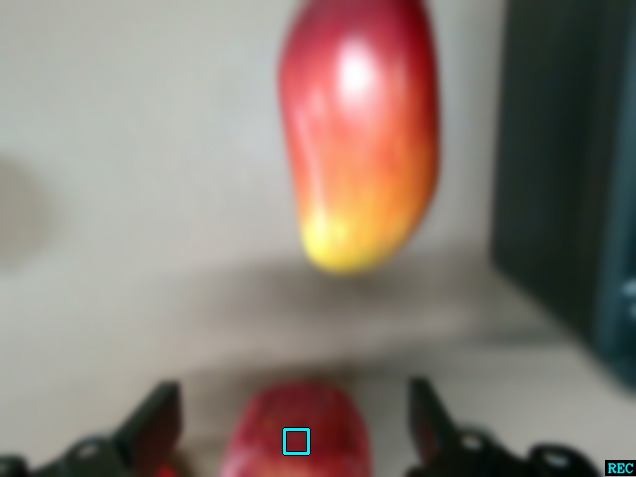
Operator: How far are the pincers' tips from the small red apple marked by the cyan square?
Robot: 2.1 centimeters
